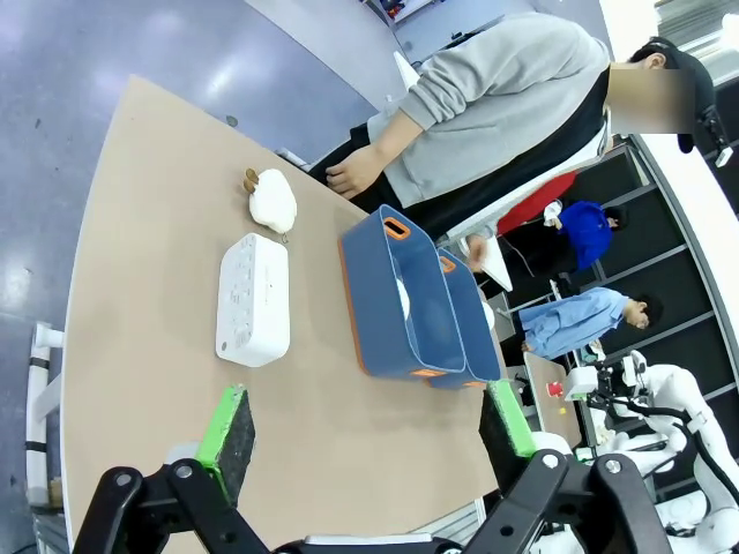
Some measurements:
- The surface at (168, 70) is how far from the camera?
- 164.4 centimetres
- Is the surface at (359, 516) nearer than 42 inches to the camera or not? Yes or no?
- yes
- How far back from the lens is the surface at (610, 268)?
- 418.8 centimetres
